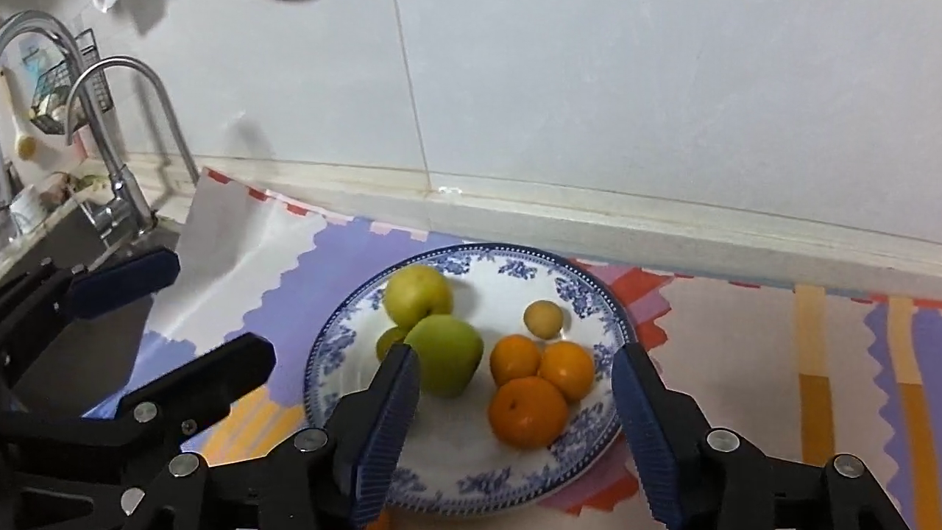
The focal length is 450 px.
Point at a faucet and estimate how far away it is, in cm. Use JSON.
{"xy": [126, 207], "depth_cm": 47.3}
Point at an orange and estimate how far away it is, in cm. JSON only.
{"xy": [528, 410], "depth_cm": 22.1}
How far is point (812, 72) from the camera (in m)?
0.225
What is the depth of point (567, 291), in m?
0.323
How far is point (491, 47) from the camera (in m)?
0.294
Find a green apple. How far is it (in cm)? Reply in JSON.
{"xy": [450, 350], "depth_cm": 24.8}
